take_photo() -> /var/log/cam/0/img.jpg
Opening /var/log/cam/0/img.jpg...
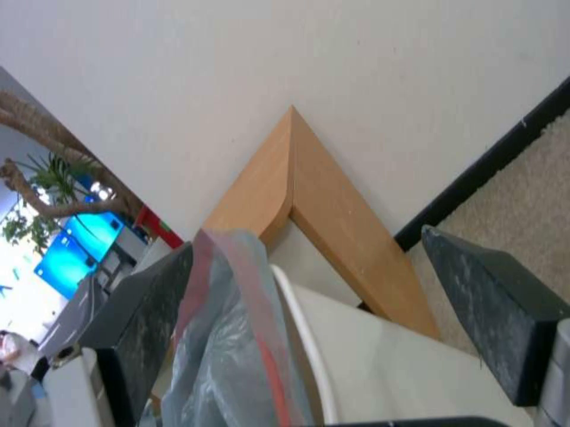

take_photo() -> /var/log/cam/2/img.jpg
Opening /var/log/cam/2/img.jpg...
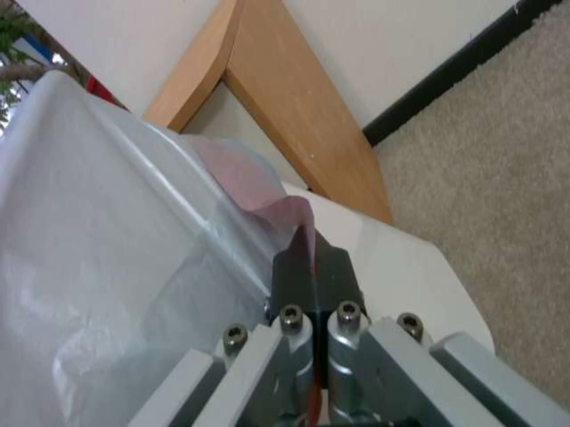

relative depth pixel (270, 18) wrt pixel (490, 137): -11.8 centimeters
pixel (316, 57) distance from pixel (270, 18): 18.0 centimeters
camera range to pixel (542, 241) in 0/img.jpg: 56.8 centimeters
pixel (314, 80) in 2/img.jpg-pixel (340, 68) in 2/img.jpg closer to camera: pixel (314, 80) in 2/img.jpg
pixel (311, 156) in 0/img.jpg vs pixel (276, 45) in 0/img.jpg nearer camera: pixel (311, 156) in 0/img.jpg
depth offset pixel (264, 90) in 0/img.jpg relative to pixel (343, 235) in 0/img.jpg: 20.5 centimeters
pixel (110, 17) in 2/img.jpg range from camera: 59.8 centimeters
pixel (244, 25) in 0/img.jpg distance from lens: 59.9 centimeters
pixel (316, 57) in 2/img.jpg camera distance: 61.4 centimeters
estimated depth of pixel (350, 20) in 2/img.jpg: 60.2 centimeters
